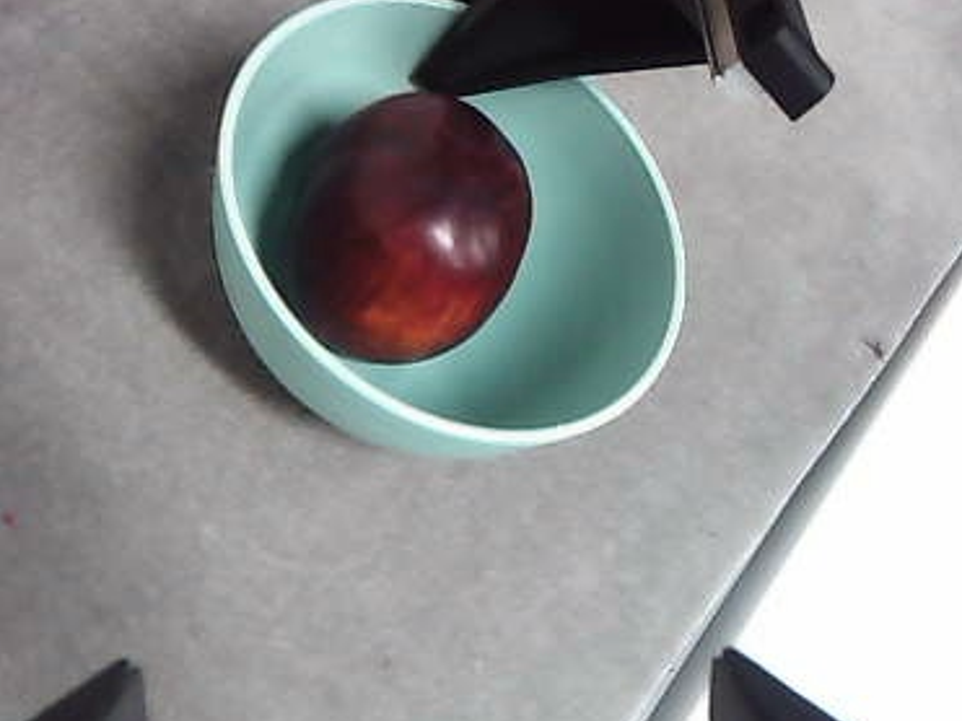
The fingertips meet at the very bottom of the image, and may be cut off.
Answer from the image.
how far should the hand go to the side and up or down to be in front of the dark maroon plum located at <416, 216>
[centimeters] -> Left 0 cm; up 2 cm.
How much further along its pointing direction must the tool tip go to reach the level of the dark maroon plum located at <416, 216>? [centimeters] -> 16 cm.
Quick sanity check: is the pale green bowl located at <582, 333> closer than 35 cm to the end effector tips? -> Yes.
